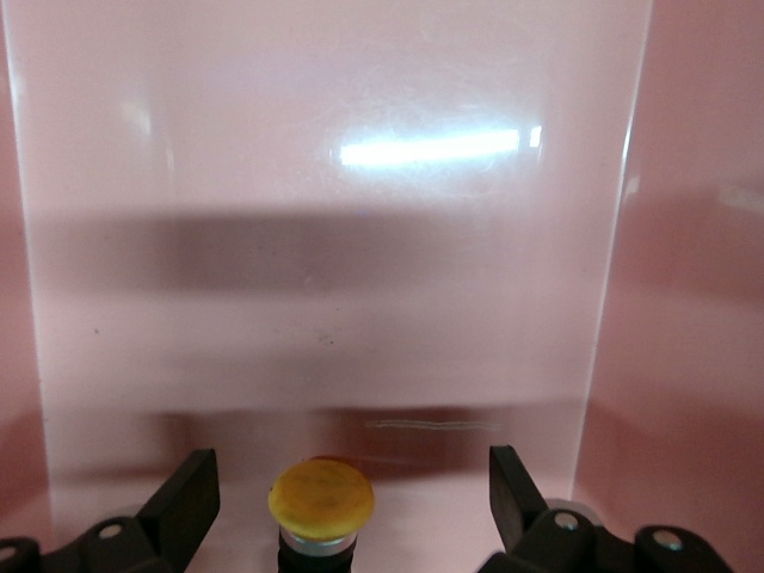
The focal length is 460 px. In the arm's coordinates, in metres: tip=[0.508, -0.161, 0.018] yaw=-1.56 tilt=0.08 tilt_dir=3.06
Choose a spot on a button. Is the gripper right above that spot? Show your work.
Button: pixel (320, 504)
Where the gripper would land: (358, 424)
Offset right in the picture ≈ -0.013 m
Offset up in the picture ≈ -0.017 m
Picture right, in the arm's axes = (cos(yaw), sin(yaw)) = (cos(-1.56), sin(-1.56)) = (0.011, -1.000)
Picture up, in the arm's axes = (-sin(yaw), cos(yaw)) = (1.000, 0.011)
Move = offset right · picture right + offset up · picture up = -0.013 · (0.011, -1.000) + (-0.017) · (1.000, 0.011) = (-0.017, 0.013) m
Target = tip + move = (0.508, -0.161) + (-0.017, 0.013) = (0.491, -0.148) m
Length of the move = √((-0.017)² + 0.013²) = 0.021 m
Lined up (within 0.02 m)? 0.021 ≥ 0.02, so no
